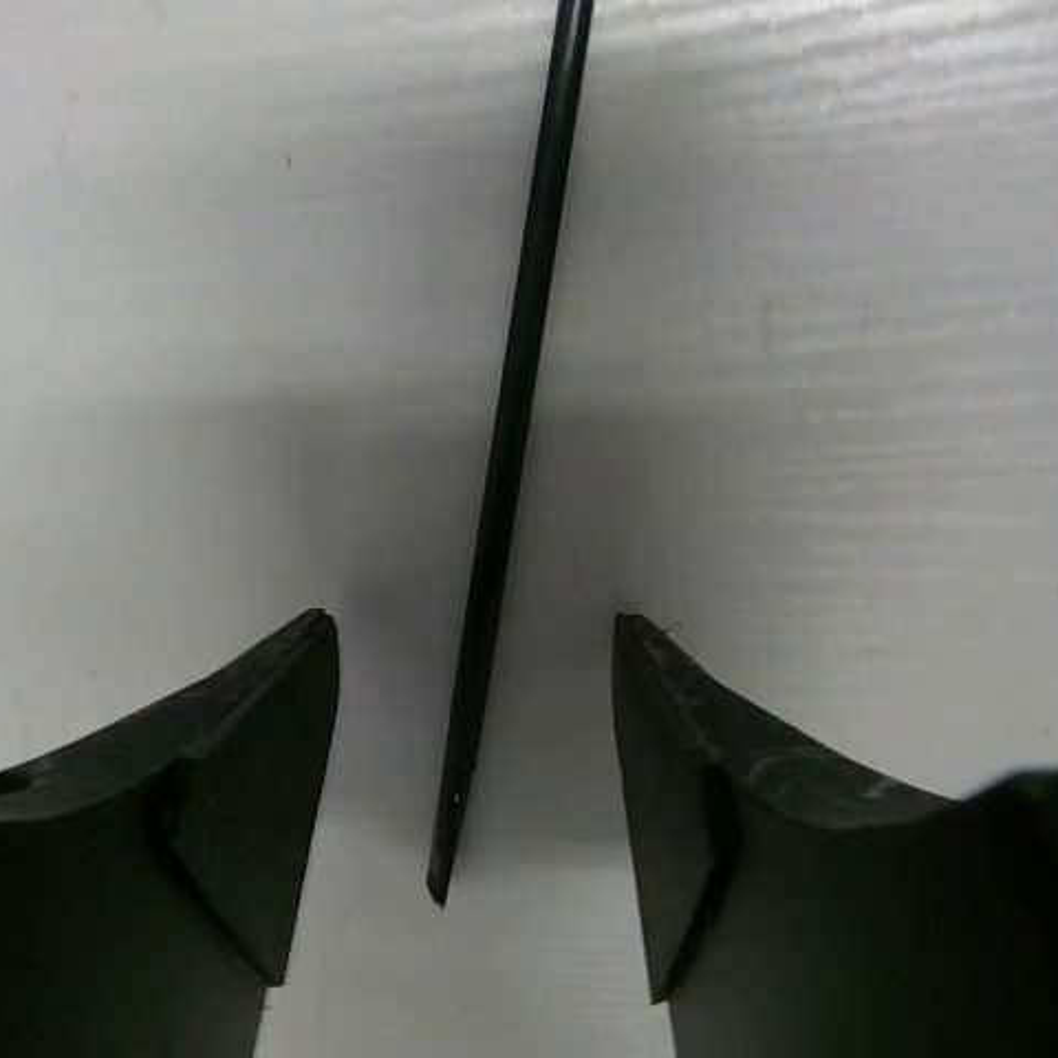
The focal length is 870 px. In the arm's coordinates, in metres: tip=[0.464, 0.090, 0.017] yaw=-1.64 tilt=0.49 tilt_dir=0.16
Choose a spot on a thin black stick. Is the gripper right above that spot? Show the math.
Thin black stick: pixel (514, 441)
Where the gripper would land: (475, 625)
Gap right in the picture ≈ 0.007 m
Gap up in the picture ≈ 0.035 m
Picture right, in the arm's axes = (cos(yaw), sin(yaw)) = (cos(-1.64), sin(-1.64)) = (-0.069, -0.998)
Picture up, in the arm's axes = (-sin(yaw), cos(yaw)) = (0.998, -0.069)
Move = gap right × picture right + gap up × picture up = 0.007 × (-0.069, -0.998) + 0.035 × (0.998, -0.069) = (0.034, -0.009) m
New position = tip + move = (0.464, 0.090) + (0.034, -0.009) = (0.498, 0.081) m
Distance to move = √(0.034² + (-0.009)²) = 0.035 m
Lined up (within 0.02 m)? 0.035 ≥ 0.02, so no
